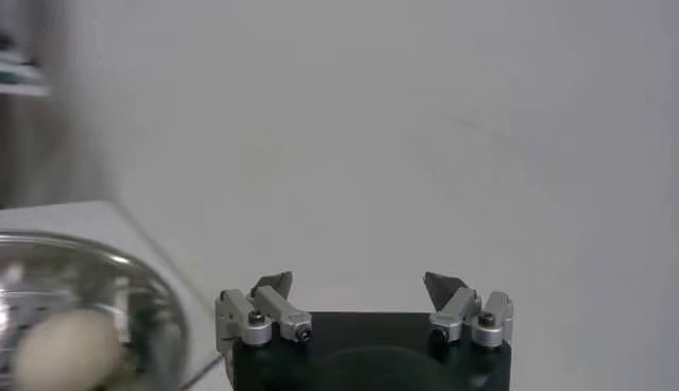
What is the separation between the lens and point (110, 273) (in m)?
0.343

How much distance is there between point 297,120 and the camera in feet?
1.568

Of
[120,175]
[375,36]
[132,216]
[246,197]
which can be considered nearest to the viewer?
[375,36]

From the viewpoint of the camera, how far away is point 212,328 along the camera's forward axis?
1.896ft

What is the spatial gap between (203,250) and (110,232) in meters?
0.210

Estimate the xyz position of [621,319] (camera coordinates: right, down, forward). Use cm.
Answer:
(22.6, 9.9, 28.1)

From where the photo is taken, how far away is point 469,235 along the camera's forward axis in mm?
350

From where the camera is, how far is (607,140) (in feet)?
0.902

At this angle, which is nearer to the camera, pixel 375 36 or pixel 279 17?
pixel 375 36

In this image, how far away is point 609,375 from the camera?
290 millimetres

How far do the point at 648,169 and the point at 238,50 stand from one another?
52.6 cm

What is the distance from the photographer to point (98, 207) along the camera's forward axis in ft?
2.472

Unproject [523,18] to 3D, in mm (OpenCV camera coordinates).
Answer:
(158, -156, 302)

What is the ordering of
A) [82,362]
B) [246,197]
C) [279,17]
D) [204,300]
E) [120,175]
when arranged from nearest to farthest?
[82,362] < [279,17] < [246,197] < [204,300] < [120,175]

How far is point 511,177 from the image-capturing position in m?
0.320

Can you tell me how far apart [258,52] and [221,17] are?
0.114m

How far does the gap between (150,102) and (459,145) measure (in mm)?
660

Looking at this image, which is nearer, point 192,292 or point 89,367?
point 89,367

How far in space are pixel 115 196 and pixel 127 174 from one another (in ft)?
0.305

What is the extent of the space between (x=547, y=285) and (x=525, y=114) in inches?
6.09

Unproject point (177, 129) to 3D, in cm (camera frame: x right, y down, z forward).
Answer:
(-32.3, -13.2, 67.4)

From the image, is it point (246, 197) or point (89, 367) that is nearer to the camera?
point (89, 367)

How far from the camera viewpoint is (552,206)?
30.2cm
